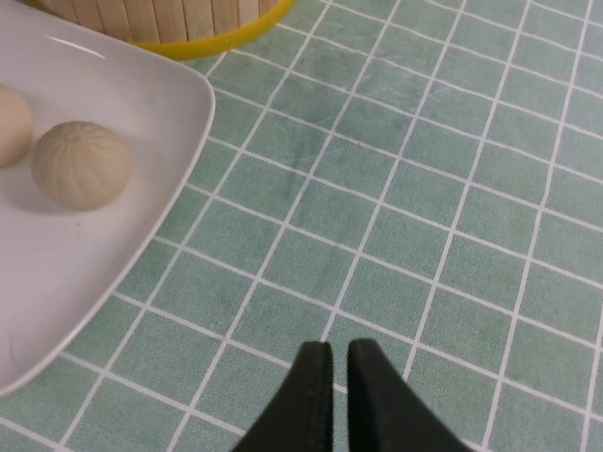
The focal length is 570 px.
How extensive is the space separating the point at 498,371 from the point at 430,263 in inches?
2.88

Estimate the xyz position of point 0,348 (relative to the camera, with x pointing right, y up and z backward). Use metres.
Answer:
(-0.155, -0.064, -0.298)

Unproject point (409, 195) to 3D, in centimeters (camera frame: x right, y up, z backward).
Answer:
(7.1, 2.0, -37.0)

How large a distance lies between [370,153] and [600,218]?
15.5cm

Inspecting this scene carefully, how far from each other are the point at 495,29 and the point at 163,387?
371 mm

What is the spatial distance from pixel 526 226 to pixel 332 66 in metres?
0.182

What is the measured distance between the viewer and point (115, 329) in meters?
0.313

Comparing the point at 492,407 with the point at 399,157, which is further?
the point at 399,157

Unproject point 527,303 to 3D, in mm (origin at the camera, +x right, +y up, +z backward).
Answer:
(134, -46, -334)

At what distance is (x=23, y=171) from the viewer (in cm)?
35.6

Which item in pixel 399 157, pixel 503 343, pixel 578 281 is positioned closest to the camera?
pixel 503 343

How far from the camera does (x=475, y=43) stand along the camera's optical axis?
0.450m

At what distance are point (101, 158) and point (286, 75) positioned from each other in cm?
16.1

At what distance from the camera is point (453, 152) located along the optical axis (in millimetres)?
392

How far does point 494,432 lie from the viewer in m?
0.294

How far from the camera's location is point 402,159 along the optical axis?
386mm

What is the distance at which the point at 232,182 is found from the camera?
36.8cm

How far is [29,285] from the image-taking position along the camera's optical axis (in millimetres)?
318

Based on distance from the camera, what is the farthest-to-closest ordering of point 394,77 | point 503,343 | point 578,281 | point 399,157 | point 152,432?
point 394,77, point 399,157, point 578,281, point 503,343, point 152,432

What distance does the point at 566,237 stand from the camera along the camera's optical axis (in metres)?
0.360

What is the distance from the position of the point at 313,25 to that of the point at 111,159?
0.691 ft

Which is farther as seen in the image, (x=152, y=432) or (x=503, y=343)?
(x=503, y=343)

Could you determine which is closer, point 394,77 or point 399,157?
point 399,157
